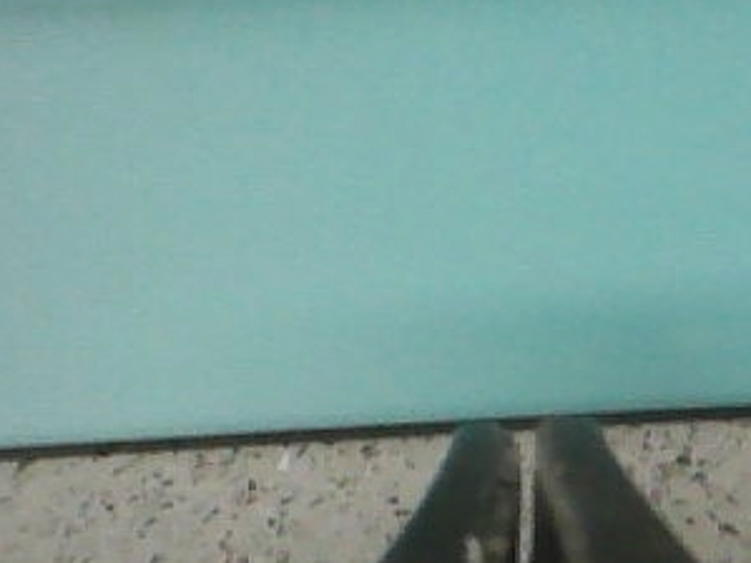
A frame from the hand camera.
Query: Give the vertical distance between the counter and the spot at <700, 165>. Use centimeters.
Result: Its height is 5.5 centimeters.
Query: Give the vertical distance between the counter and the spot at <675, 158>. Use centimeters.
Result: It's 5.6 centimeters up.
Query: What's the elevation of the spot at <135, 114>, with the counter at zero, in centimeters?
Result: It's 6.8 centimeters up.
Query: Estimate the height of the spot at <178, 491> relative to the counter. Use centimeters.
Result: Its height is 0.0 centimeters.
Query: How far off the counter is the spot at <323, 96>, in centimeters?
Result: Its height is 7.0 centimeters.
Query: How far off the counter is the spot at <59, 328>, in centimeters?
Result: Its height is 3.0 centimeters.
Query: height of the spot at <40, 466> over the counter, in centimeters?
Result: It's 0.0 centimeters up.
